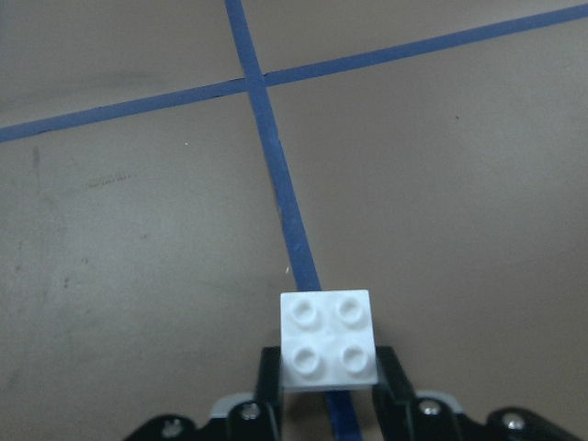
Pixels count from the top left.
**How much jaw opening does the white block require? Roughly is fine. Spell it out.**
Three centimetres

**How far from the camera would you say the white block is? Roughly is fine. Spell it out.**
Fourteen centimetres

